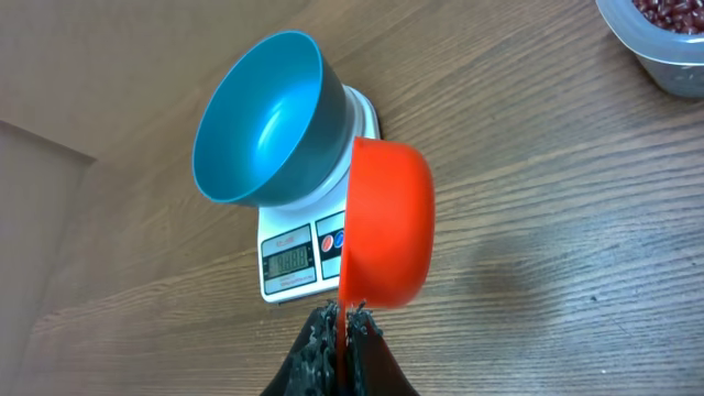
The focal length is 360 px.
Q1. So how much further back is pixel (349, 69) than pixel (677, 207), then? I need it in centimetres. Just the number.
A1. 21.7

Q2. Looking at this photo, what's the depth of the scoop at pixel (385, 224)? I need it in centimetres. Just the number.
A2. 10.4

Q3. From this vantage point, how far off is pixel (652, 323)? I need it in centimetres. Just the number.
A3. 19.3

